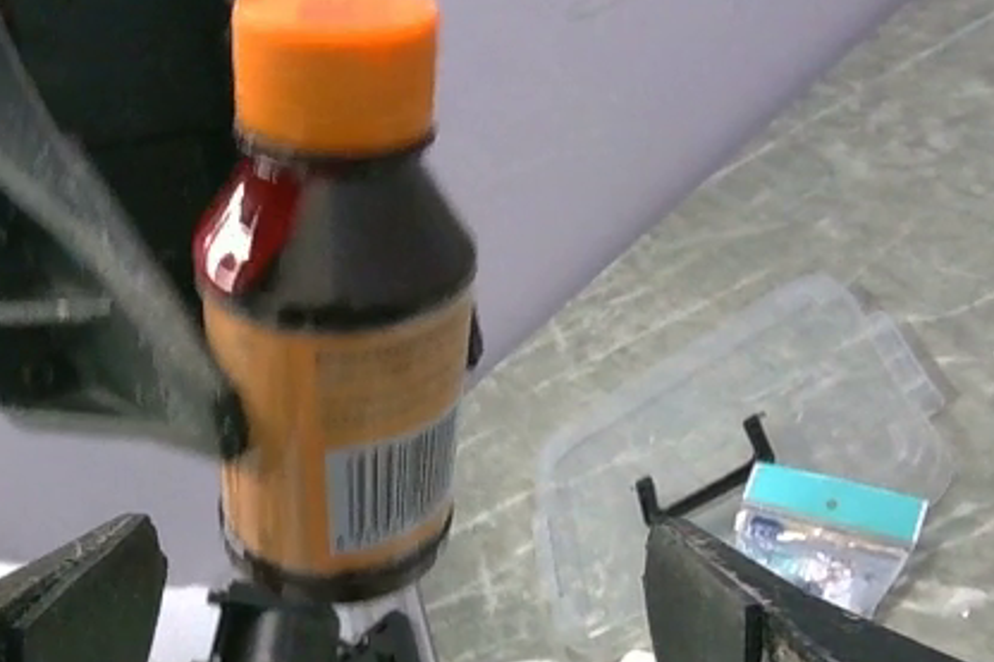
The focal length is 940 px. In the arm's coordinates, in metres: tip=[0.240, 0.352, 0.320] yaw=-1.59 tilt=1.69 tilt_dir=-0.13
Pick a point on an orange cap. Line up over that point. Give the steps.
Orange cap: at (333, 53)
Going straight down, the gripper lands: below the image
Error right in the image: about 0.037 m
Error up in the image: about 0.020 m
Image right, in the arm's axes = (cos(yaw), sin(yaw)) = (cos(-1.59), sin(-1.59)) = (-0.019, -1.000)
Image up, in the arm's axes = (-sin(yaw), cos(yaw)) = (1.000, -0.019)
Move = error right * image right + error up * image up = 0.037 * (-0.019, -1.000) + 0.020 * (1.000, -0.019) = (0.019, -0.037) m
Goal = tip + move = (0.240, 0.352) + (0.019, -0.037) = (0.259, 0.315) m
Distance to move = sqrt(0.019^2 + (-0.037)^2) = 0.042 m
Lined up already (within 0.02 m)? 0.042 >= 0.02, so no
